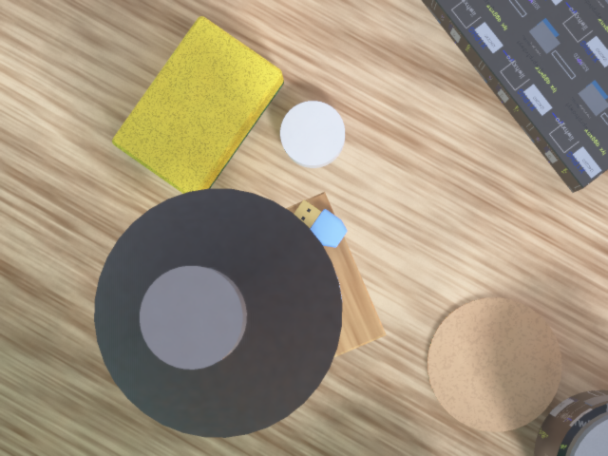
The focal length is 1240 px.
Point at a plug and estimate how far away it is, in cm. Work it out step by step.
Position in the image: (322, 223)
Endpoints: (297, 208), (341, 239)
Apparent span = √((341 − 297)² + (239 − 208)²) = 54 px
Physical span ≈ 2.9 cm
Distance from the camera = focal length × physical span ÷ apparent span = 1240 × 2.9 ÷ 54 = 66.6 cm
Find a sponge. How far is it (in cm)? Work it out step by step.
Position in the image: (199, 108)
Endpoints: (154, 173), (244, 45)
Apparent span = √((244 − 154)² + (173 − 45)²) = 156 px
Physical span ≈ 10.3 cm
Distance from the camera = focal length × physical span ÷ apparent span = 1240 × 10.3 ÷ 156 = 81.9 cm
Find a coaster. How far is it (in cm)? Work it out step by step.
Position in the image: (494, 364)
Endpoints: (434, 334), (554, 394)
Apparent span = √((554 − 434)² + (394 − 334)²) = 134 px
Physical span ≈ 8.9 cm
Distance from the camera = focal length × physical span ÷ apparent span = 1240 × 8.9 ÷ 134 = 82.4 cm
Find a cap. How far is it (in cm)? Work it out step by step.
Position in the image: (313, 134)
Endpoints: (312, 101), (312, 167)
Apparent span = 167 − 101 = 66 px
Physical span ≈ 4.5 cm
Distance from the camera = focal length × physical span ÷ apparent span = 1240 × 4.5 ÷ 66 = 84.5 cm
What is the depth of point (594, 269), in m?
0.838
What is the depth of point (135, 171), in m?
0.851
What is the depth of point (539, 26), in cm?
80.9
